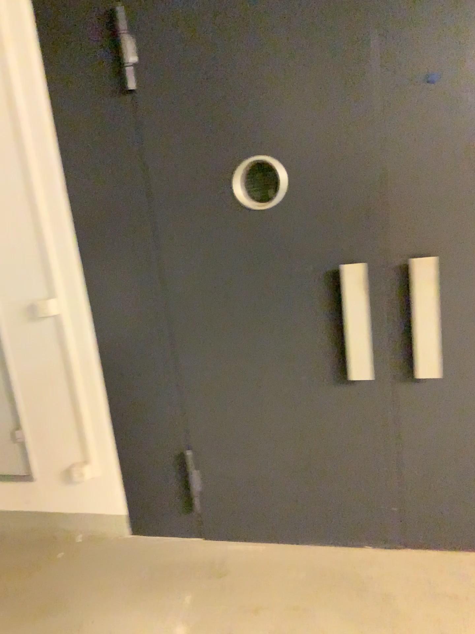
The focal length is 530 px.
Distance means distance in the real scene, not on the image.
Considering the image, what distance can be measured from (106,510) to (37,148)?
1.66 m

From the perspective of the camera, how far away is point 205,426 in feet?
7.44

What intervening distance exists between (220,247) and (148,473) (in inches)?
43.2

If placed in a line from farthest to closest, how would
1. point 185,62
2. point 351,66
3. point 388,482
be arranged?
1. point 388,482
2. point 185,62
3. point 351,66

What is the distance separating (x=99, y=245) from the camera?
2.18m

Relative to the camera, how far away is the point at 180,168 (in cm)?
202

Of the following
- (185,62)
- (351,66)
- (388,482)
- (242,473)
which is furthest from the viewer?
(242,473)

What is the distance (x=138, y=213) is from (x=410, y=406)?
1.31 m

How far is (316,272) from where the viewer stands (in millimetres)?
1990

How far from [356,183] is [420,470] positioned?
1.15 meters

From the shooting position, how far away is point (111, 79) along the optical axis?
1987 millimetres

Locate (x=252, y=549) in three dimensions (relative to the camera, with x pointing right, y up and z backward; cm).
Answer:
(7, -103, -227)

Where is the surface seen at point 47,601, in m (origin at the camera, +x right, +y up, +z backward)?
(-0.77, -1.18, -2.13)

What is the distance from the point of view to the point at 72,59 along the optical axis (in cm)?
202

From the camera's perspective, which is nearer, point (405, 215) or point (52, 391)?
point (405, 215)

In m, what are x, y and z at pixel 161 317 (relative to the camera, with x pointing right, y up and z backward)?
(-0.32, -0.03, -2.19)

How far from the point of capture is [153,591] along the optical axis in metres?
2.11

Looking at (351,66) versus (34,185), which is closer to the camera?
(351,66)

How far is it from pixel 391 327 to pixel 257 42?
1.13m

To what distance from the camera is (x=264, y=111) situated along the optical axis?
74.5 inches

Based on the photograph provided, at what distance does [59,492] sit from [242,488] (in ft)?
3.05

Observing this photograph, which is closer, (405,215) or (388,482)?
(405,215)

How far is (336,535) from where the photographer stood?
7.35 ft
